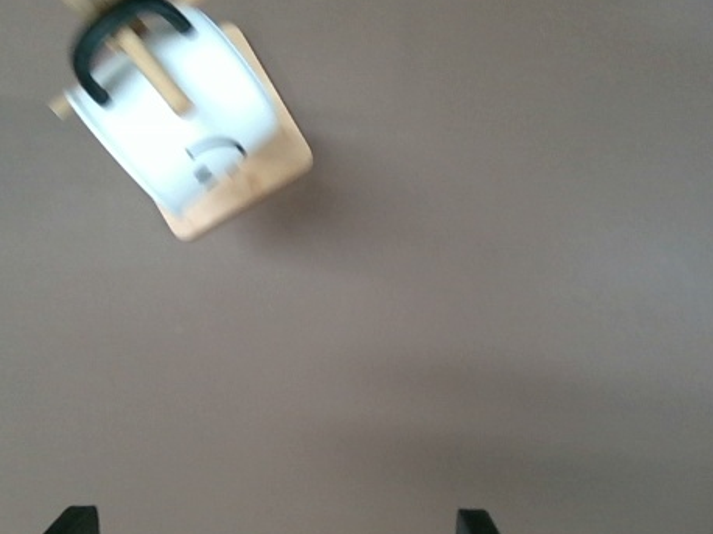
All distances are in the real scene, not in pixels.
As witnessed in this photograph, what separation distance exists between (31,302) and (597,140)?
23.70 inches

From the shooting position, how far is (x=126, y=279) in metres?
0.61

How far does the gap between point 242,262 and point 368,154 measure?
6.62 inches

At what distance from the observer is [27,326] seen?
0.60 m

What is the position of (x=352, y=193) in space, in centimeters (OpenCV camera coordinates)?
(-0.5, -7.3, 62.2)

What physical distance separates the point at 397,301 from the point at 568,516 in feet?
0.94

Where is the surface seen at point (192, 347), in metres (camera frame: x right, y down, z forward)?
(-0.170, 0.084, 0.610)

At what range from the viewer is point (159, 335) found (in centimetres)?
60.9

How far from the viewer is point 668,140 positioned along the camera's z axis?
2.080 ft

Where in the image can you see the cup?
[195, 119]

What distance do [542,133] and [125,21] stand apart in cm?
44.9

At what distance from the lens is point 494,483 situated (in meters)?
0.62

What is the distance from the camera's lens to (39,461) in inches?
23.61

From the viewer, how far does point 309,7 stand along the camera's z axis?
0.62 metres

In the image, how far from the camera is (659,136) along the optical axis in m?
0.63
